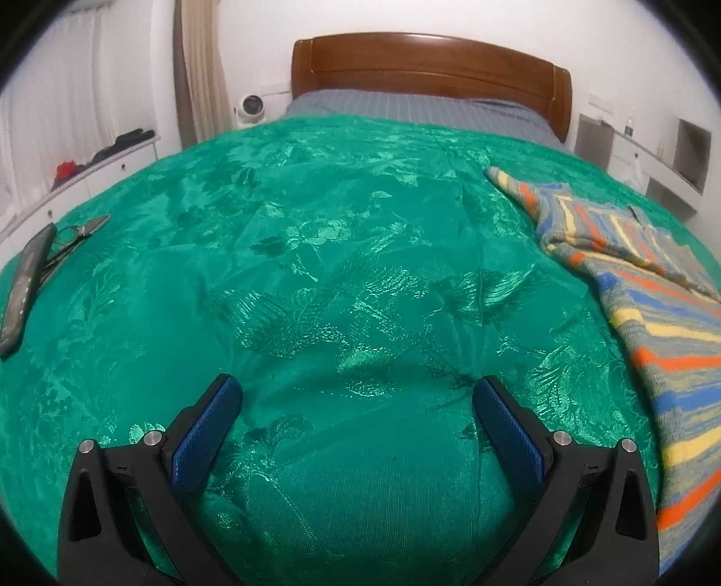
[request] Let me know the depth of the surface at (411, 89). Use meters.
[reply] 1.278 m
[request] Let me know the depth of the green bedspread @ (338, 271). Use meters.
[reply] 0.138 m
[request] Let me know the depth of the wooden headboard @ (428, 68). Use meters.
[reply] 1.190 m
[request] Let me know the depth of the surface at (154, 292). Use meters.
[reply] 0.125 m
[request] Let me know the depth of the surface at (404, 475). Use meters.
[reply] 0.068 m
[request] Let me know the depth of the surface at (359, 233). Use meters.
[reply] 0.166 m
